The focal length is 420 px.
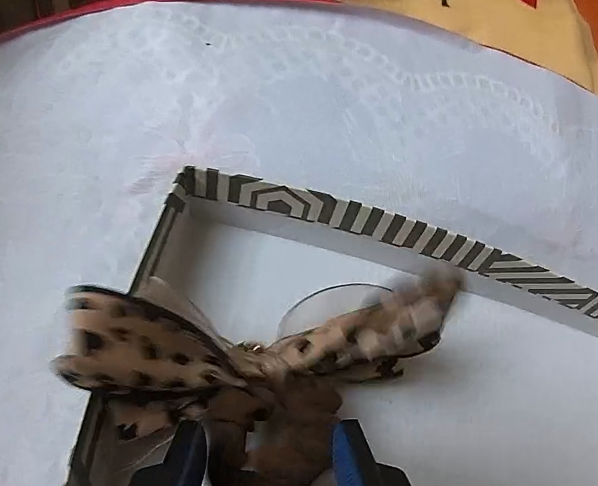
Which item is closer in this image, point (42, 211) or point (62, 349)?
point (62, 349)

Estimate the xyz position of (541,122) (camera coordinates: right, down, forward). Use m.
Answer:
(0.155, -0.085, 0.232)

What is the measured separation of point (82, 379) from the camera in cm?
10.6

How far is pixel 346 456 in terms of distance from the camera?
0.310ft

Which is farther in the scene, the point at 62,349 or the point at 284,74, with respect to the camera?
the point at 284,74

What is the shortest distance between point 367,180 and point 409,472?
0.446 feet

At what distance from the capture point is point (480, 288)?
0.658 feet

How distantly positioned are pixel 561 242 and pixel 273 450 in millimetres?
203

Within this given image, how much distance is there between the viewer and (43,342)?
0.492 ft

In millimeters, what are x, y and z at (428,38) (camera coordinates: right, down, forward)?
(82, -133, 238)

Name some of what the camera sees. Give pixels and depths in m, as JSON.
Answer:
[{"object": "leopard bow", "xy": [251, 351], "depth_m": 0.152}]

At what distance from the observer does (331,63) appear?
0.728 feet

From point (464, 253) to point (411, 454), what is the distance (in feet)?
0.305

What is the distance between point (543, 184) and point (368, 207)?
0.129 meters

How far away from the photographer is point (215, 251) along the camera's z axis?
0.188m

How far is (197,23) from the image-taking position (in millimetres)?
218

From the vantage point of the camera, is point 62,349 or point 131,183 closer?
point 62,349

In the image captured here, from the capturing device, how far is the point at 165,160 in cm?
20.1
